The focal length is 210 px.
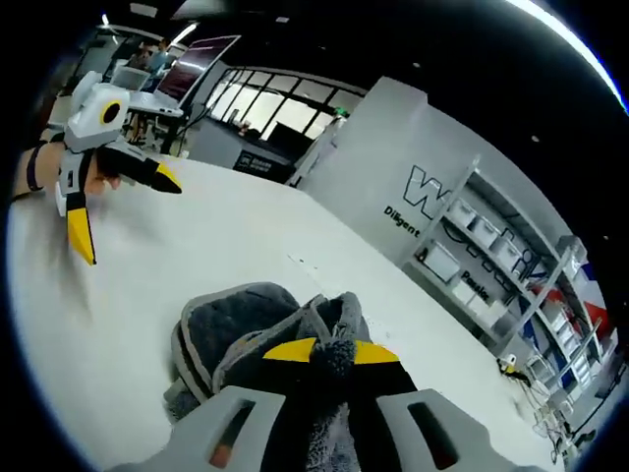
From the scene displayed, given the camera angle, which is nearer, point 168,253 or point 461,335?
point 168,253

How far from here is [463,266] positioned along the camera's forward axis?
7.065 feet

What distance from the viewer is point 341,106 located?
3.071m

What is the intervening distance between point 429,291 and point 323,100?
362.2 centimetres

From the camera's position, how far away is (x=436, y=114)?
2.063m

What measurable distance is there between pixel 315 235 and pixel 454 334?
2.008 feet

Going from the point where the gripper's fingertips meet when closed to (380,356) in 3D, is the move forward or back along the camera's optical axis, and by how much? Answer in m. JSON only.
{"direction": "back", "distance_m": 0.044}

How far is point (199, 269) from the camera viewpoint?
22.7cm

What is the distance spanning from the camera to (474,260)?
2.087 m

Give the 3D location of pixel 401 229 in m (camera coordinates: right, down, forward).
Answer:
(0.920, -0.200, 2.454)

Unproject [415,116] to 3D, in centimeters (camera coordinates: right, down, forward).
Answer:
(113.7, -166.6, 213.1)

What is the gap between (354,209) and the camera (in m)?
2.622

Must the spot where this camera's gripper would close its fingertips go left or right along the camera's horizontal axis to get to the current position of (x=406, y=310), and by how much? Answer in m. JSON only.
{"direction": "right", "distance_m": 0.210}

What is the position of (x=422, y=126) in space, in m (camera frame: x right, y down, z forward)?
(1.232, -1.546, 2.170)

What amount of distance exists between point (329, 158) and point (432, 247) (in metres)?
1.683

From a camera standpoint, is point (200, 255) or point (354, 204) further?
point (354, 204)

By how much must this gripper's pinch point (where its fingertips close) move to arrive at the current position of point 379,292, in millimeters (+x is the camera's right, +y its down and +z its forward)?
(129, 68, 403)

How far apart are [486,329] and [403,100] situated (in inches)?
115.39

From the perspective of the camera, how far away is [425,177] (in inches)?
89.58

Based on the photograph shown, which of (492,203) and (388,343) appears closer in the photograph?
(388,343)

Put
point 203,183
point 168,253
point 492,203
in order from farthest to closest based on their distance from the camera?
point 492,203 > point 203,183 > point 168,253

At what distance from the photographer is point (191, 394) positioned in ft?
0.311

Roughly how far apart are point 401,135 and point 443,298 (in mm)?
2103

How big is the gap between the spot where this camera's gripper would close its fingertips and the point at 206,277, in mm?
188

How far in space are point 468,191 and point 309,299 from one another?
2.558 meters

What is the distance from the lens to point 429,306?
710 mm

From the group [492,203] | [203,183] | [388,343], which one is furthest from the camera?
[492,203]
